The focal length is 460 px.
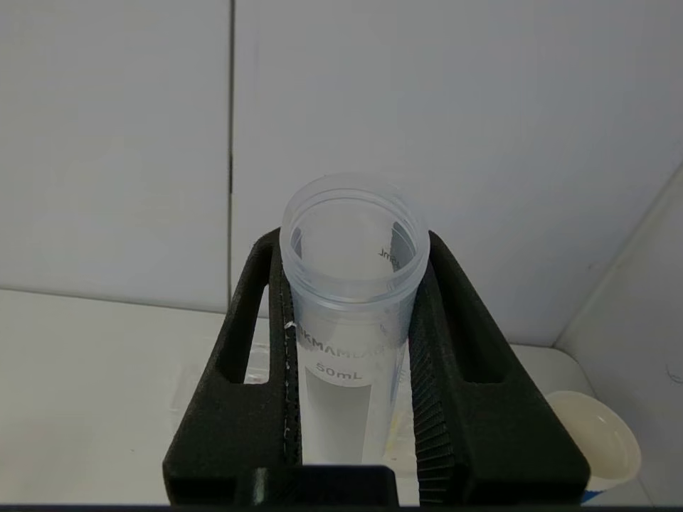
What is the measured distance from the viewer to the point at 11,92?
14.11 inches

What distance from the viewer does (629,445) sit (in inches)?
14.69

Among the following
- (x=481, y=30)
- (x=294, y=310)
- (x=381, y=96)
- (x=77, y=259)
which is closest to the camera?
(x=294, y=310)

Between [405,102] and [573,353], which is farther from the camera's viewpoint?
[573,353]

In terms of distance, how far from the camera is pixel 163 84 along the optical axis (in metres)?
0.361

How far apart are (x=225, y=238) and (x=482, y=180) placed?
254 mm

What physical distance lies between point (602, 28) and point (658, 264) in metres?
0.231

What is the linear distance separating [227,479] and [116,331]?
17.97 inches

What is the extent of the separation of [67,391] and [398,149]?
379mm

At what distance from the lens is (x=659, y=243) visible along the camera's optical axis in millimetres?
458

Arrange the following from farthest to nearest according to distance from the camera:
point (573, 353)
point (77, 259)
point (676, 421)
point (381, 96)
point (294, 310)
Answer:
1. point (573, 353)
2. point (77, 259)
3. point (676, 421)
4. point (381, 96)
5. point (294, 310)

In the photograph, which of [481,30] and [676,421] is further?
[676,421]

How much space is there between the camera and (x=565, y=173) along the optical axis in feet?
1.418

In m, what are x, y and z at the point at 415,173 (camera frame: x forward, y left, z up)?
(0.425, -0.066, 0.075)

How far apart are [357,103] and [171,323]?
0.309 m

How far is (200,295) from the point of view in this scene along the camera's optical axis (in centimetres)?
51.7

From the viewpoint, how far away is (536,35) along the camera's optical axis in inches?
13.89

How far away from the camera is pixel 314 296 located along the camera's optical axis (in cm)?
13.2

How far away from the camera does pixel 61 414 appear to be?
1.314 ft

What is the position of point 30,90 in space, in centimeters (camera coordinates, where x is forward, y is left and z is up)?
(35.9, 25.3, 13.5)

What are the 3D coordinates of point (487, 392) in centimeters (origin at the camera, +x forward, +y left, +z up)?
(10.4, -3.2, -3.0)

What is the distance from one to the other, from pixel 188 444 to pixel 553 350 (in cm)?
56.6

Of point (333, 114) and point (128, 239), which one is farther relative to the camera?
point (128, 239)
